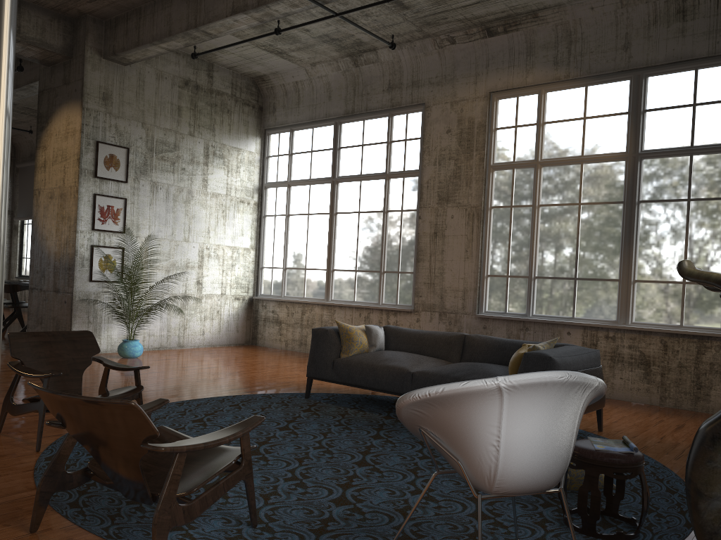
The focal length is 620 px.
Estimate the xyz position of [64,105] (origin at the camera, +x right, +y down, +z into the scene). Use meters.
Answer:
(-4.73, -2.95, 9.98)

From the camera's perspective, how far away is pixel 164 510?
2786 mm

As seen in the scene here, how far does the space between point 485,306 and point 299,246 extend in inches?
160

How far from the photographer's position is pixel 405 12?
29.3 feet

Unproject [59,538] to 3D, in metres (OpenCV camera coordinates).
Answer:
(-1.49, 1.23, 3.09)

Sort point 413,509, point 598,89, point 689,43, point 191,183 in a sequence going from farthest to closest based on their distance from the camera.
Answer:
point 191,183
point 598,89
point 689,43
point 413,509

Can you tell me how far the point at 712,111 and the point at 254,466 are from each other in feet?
22.7

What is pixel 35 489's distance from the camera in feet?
12.3

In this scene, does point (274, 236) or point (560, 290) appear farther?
point (274, 236)

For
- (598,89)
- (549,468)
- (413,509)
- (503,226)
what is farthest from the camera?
(503,226)

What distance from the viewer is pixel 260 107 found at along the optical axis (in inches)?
491

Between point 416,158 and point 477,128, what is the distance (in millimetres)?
1196

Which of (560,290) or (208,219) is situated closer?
(560,290)

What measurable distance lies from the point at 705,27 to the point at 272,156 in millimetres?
7659

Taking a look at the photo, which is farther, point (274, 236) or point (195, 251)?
point (274, 236)

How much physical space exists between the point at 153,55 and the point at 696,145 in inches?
307

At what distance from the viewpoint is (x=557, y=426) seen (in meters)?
2.58

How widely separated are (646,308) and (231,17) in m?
6.52

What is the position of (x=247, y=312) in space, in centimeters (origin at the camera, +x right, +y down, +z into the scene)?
(-226, 45, 1246)

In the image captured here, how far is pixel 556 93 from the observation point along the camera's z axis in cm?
887

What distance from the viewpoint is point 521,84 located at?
9125 mm

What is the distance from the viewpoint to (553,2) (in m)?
8.39

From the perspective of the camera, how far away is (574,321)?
28.2ft
